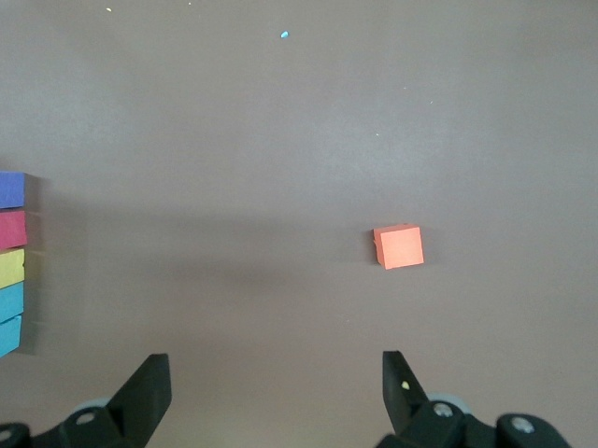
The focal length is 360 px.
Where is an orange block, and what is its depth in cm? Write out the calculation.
Pixel: (399, 249)
Edge pixels: (377, 249), (421, 242)
Size in the image = sqrt((421 - 377)^2 + (249 - 242)^2) = 45 px
Actual size: about 6.9 cm
Distance from the camera = focal length * actual size / size in the image = 360 * 6.9 / 45 = 55.2 cm
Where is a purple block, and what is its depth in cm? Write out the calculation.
Pixel: (11, 179)
Edge pixels: (12, 172), (12, 207)
Size in the image = 207 - 172 = 35 px
Actual size: about 5.9 cm
Distance from the camera = focal length * actual size / size in the image = 360 * 5.9 / 35 = 60.7 cm
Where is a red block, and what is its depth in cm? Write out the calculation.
Pixel: (13, 235)
Edge pixels: (13, 212), (13, 246)
Size in the image = 246 - 212 = 34 px
Actual size: about 6.0 cm
Distance from the camera = focal length * actual size / size in the image = 360 * 6.0 / 34 = 63.5 cm
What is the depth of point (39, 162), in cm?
61.9
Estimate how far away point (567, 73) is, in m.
0.579
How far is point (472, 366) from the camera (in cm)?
64.8
